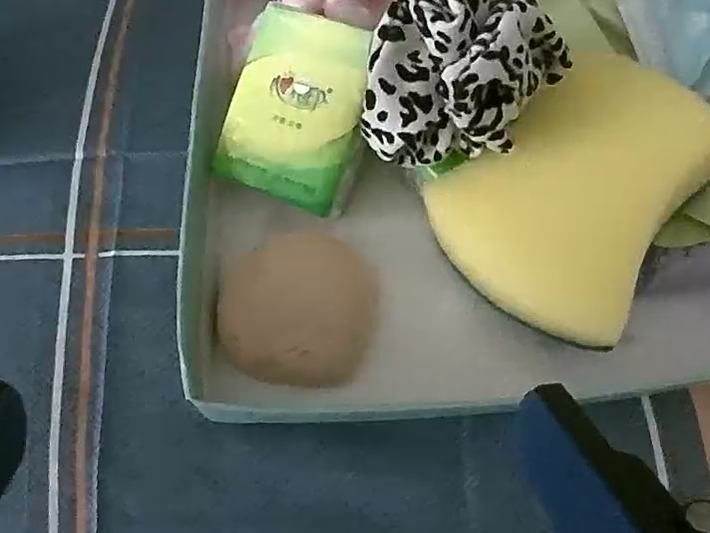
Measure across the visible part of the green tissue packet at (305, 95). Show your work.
Real span ≈ 6.1 cm
Edge pixels: (272, 197), (330, 20)
Apparent span = √((330 − 272)² + (197 − 20)²) = 186 px
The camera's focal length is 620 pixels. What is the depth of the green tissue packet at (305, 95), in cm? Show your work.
Distance from the camera = focal length × real span ÷ apparent span = 620 × 6.1 ÷ 186 = 20.3 cm
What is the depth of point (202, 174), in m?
0.210
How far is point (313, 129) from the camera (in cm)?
19.5
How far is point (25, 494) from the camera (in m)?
0.177
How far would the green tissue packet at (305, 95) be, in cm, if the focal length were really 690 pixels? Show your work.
Distance from the camera = focal length × real span ÷ apparent span = 690 × 6.1 ÷ 186 = 22.6 cm
